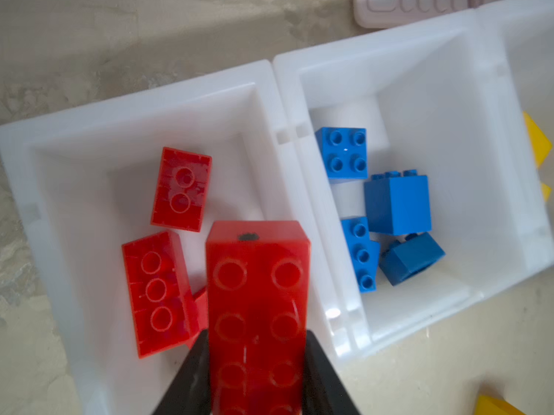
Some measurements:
Q: Compute the norm of the vector from the long red brick @ (x=257, y=296) to the spot at (x=154, y=314). Report lengths in inches. No need to be exact.
A: 4 inches
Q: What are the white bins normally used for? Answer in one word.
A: Storage
Q: How far away does the spot at (x=154, y=314) sit from the point where this was shot? Report lengths in inches. No need to be exact.
A: 6 inches
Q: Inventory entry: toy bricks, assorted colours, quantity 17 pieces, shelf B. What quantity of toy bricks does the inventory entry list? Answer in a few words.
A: 17 pieces
Q: If I drew a straight line from the spot at (x=360, y=219) to the spot at (x=89, y=34), how long would it be? Report lengths in inches. No need to be exact.
A: 9 inches
Q: is the spot at (x=89, y=34) nearer to camera compared to the long red brick @ (x=257, y=296)
A: no
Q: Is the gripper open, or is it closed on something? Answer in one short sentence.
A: The gripper is closed on a brick.
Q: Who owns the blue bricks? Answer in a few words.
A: Can't tell from the photo.
